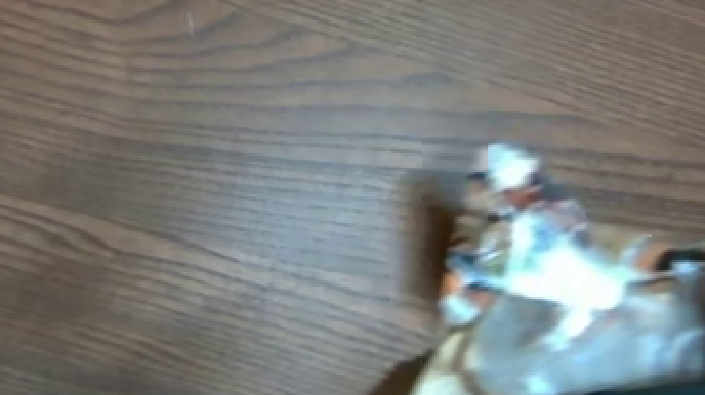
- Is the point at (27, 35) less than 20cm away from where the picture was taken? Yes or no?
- No
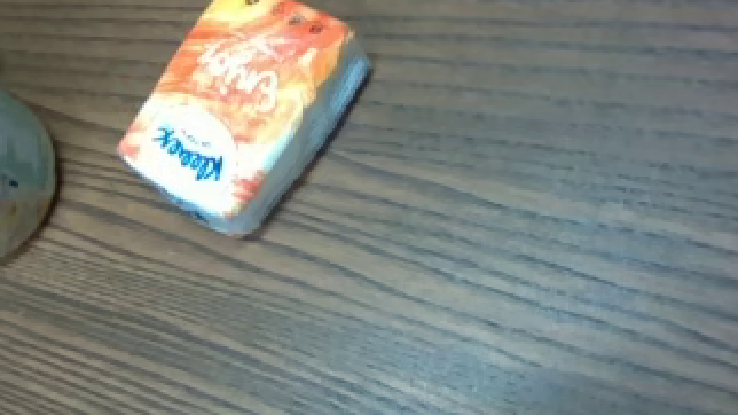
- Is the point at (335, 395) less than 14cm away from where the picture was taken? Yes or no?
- No
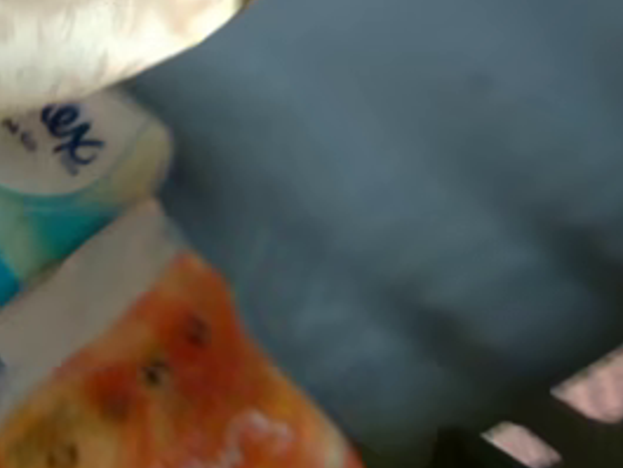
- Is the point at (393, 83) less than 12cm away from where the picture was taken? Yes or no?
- No
